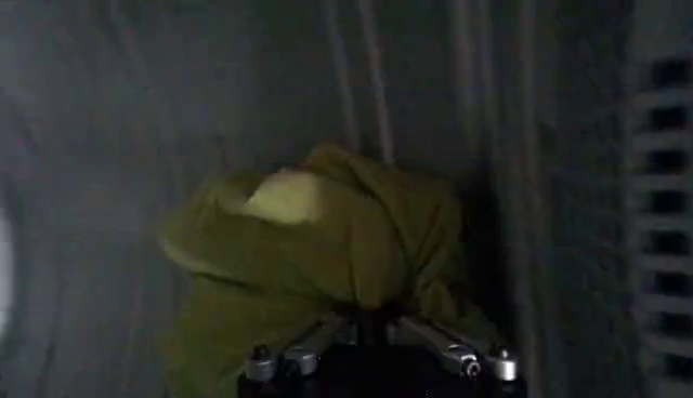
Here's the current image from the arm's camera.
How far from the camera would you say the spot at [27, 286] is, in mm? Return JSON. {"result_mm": 383}
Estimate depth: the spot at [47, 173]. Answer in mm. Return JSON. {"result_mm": 356}
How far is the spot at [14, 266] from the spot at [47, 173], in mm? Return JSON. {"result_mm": 116}
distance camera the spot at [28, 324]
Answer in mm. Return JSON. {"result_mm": 394}
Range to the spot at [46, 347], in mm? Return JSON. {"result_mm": 398}
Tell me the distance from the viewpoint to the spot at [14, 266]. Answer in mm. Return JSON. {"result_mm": 382}
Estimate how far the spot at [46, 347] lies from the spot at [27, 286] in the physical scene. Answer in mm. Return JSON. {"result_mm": 74}
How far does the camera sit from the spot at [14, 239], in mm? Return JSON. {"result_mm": 380}
